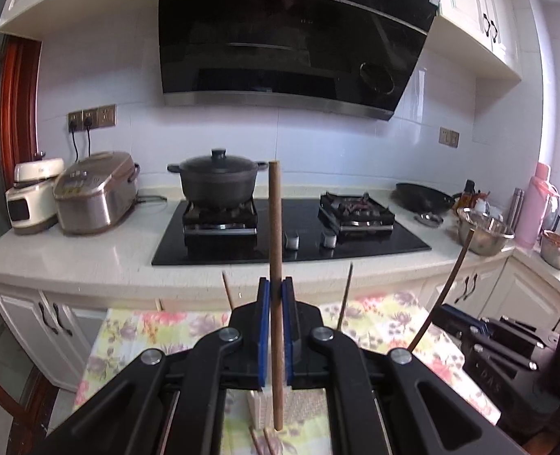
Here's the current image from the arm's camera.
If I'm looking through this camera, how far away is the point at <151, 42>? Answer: Approx. 27.3 inches
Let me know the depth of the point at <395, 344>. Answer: Approx. 18.8 inches
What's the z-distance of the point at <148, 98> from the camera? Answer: Approx. 31.5 inches
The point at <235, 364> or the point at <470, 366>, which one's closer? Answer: The point at <235, 364>
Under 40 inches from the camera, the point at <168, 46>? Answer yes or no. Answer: Yes
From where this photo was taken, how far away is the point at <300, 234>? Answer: Approx. 28.8 inches
